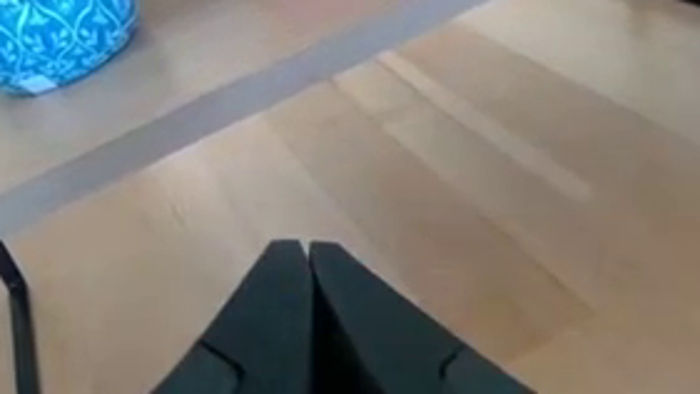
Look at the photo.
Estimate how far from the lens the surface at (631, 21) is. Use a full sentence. The surface at (631, 21) is at a depth of 47.4 centimeters.
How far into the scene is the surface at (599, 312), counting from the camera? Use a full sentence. From the viewpoint of this photo, the surface at (599, 312) is 31.4 centimeters away.
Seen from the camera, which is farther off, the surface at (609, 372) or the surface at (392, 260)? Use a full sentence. Comparing how far the surface at (609, 372) and the surface at (392, 260) are from the camera, the farther is the surface at (392, 260).
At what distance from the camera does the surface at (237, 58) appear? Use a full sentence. From the look of it, the surface at (237, 58) is 22.2 centimeters from the camera.
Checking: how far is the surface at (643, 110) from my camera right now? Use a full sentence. From the look of it, the surface at (643, 110) is 40.3 centimeters from the camera.
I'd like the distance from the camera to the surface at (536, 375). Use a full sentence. From the lens, the surface at (536, 375) is about 29.8 centimeters away.
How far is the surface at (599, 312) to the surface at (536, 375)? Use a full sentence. The distance of the surface at (599, 312) from the surface at (536, 375) is about 3.6 centimeters.
